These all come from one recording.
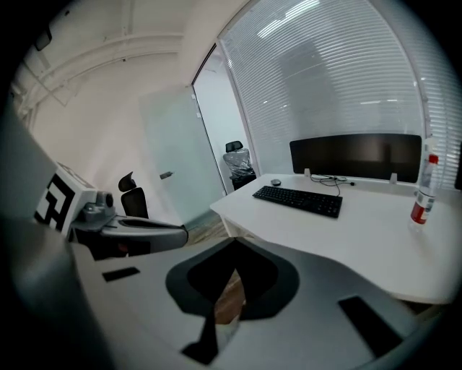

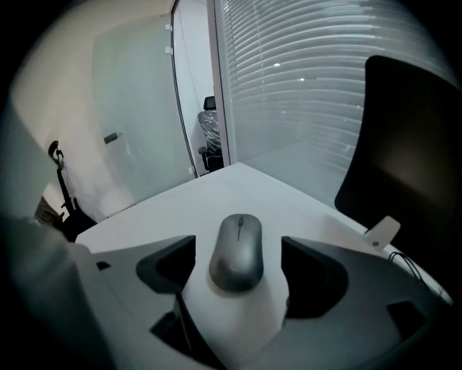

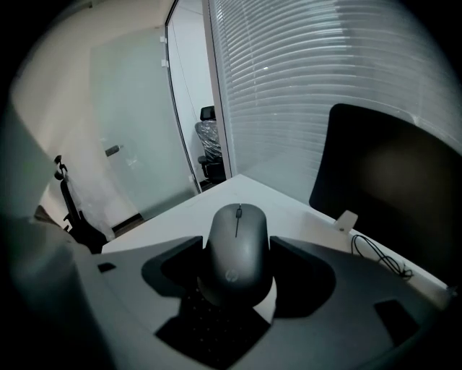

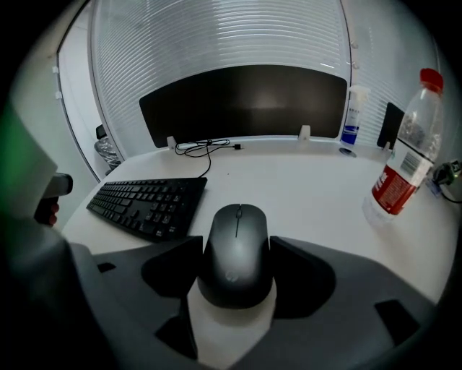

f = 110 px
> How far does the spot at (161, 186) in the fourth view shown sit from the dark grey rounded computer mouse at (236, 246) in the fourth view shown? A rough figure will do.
Approx. 19cm.
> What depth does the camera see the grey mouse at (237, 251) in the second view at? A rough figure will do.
Approx. 12cm.
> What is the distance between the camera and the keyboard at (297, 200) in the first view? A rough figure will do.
Approx. 45cm.
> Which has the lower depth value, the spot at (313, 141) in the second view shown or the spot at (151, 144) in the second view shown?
The spot at (313, 141) in the second view shown.
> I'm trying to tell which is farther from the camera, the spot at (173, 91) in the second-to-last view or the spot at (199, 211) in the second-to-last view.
The spot at (173, 91) in the second-to-last view.
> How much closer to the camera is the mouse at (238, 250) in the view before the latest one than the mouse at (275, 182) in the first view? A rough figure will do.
63cm.
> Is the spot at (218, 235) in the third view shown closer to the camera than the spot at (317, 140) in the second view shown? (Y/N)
Y.
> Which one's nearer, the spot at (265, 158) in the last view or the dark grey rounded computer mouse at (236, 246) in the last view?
The dark grey rounded computer mouse at (236, 246) in the last view.
